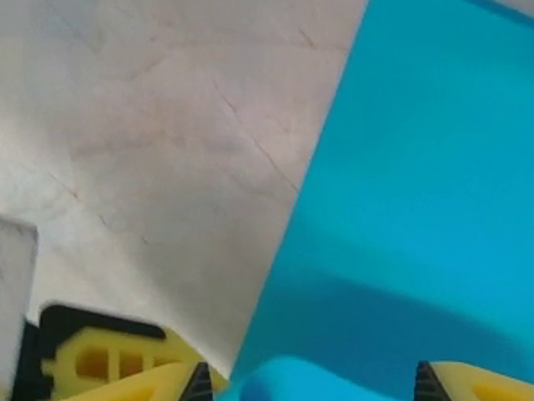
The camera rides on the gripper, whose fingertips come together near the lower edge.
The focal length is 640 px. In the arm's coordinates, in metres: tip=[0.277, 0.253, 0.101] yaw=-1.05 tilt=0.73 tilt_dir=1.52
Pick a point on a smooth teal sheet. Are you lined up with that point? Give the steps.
Smooth teal sheet: at (510, 181)
Spot straight below the gripper: (520, 265)
Error right in the image ≈ -0.004 m
Error up in the image ≈ 0.022 m
Image right, in the arm's axes = (cos(yaw), sin(yaw)) = (cos(-1.05), sin(-1.05)) = (0.498, -0.867)
Image up, in the arm's axes = (-sin(yaw), cos(yaw)) = (0.867, 0.498)
Move = error right × image right + error up × image up = -0.004 × (0.498, -0.867) + 0.022 × (0.867, 0.498) = (0.017, 0.014) m
Goal = tip + move = (0.277, 0.253) + (0.017, 0.014) = (0.294, 0.267) m
Length of the move = √(0.017² + 0.014²) = 0.022 m
Lined up (within 0.02 m)? 0.022 ≥ 0.02, so no
